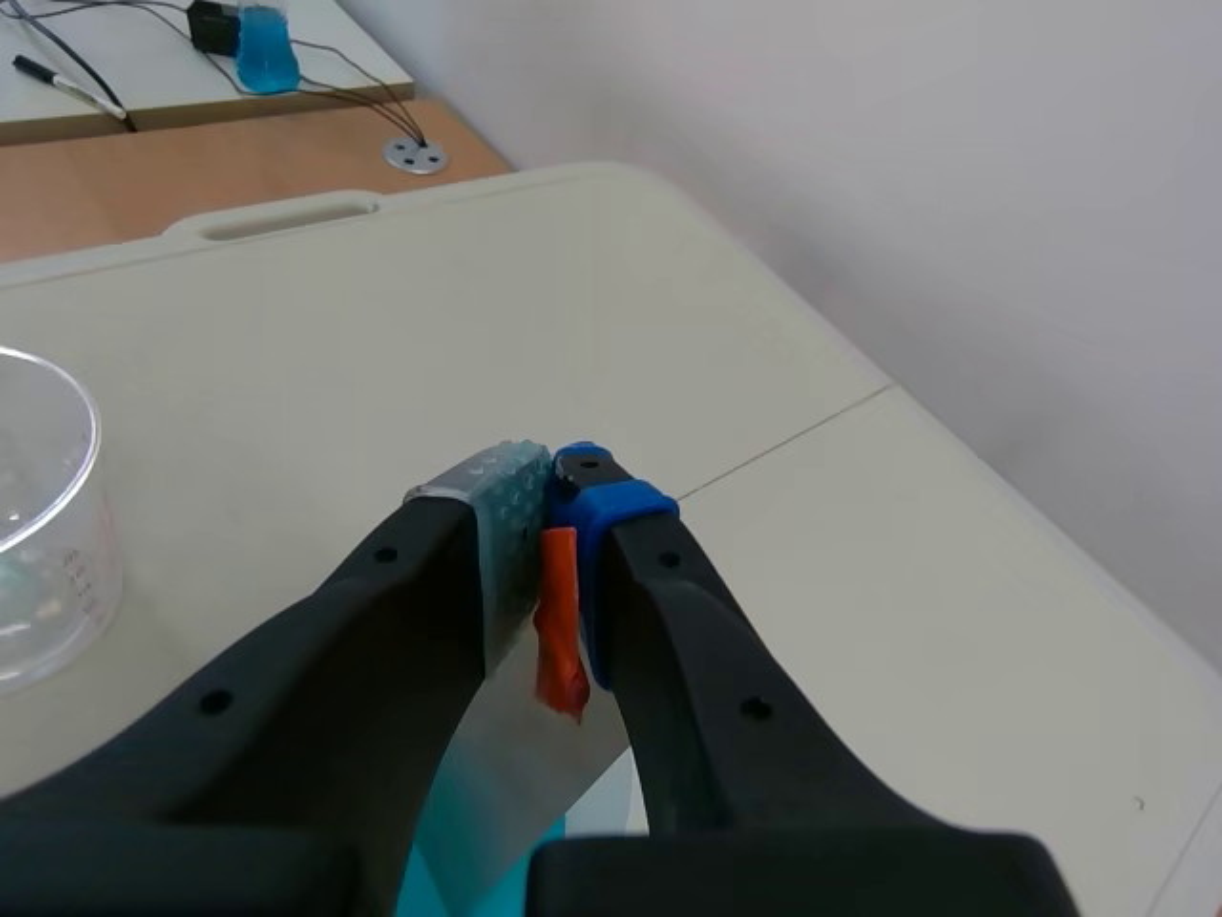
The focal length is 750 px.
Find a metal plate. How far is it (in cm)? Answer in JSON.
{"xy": [405, 153], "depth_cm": 87.2}
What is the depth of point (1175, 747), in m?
0.35
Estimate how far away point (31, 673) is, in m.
0.25
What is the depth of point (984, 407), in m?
0.58
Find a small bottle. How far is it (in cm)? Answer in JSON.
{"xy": [270, 67], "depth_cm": 85.1}
